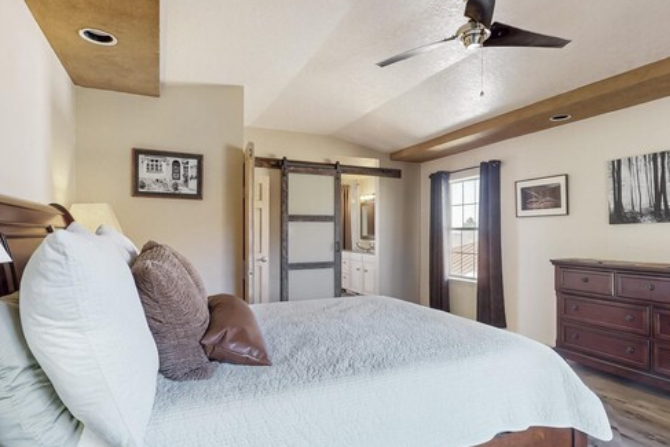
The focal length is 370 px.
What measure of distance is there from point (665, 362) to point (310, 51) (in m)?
3.56

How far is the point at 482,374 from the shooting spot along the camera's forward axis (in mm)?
1429

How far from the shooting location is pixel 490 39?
6.84 feet

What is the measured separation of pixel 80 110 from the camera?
3.06m

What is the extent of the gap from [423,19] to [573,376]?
2.37 metres

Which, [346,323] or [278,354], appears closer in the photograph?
[278,354]

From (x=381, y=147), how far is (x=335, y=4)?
3.25 m

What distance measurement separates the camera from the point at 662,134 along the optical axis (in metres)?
3.08

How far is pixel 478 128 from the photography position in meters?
4.24

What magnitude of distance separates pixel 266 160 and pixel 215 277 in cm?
220

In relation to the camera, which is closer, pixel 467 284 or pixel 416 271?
pixel 467 284

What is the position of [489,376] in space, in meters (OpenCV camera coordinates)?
(0.60, 0.59, 1.44)

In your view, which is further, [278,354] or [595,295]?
[595,295]

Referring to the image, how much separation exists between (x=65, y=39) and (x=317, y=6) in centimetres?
155

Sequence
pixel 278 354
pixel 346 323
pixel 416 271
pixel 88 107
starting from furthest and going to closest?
pixel 416 271 → pixel 88 107 → pixel 346 323 → pixel 278 354

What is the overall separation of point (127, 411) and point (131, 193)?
2.68 meters

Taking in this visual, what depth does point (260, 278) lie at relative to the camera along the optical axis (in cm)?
508

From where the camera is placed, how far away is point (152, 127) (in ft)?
10.6

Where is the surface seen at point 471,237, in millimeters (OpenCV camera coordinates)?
(1867, 193, 5108)

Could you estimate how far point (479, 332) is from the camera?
1.77 metres

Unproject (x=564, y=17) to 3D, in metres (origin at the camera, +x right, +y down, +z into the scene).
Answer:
(1.53, -1.37, 2.51)

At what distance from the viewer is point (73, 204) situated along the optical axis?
108 inches

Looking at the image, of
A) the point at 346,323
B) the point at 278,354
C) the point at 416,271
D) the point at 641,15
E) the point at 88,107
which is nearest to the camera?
the point at 278,354
